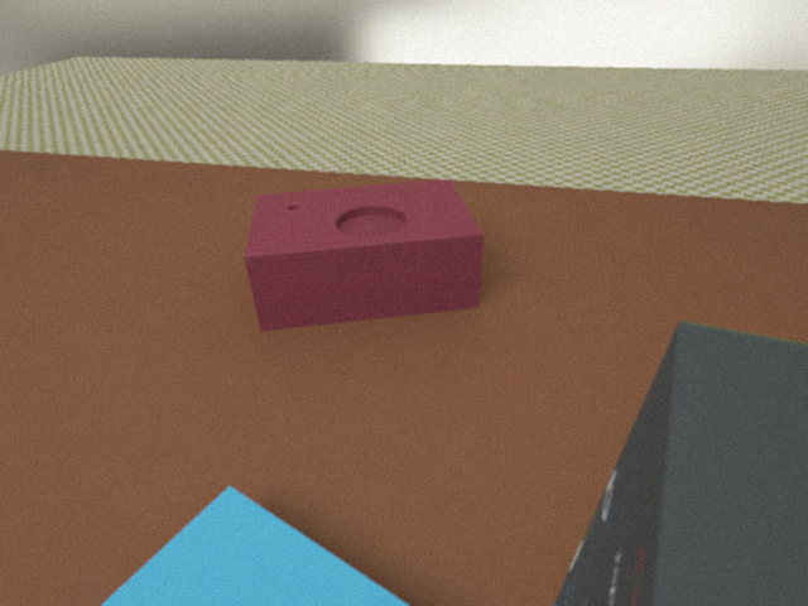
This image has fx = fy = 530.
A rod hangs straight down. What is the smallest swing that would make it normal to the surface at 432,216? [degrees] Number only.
0
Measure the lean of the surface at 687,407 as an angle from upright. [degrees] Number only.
71
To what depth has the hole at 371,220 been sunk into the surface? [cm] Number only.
0.5
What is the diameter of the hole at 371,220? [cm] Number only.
3.6
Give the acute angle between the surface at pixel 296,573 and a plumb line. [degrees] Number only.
90
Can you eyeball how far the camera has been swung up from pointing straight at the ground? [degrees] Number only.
56
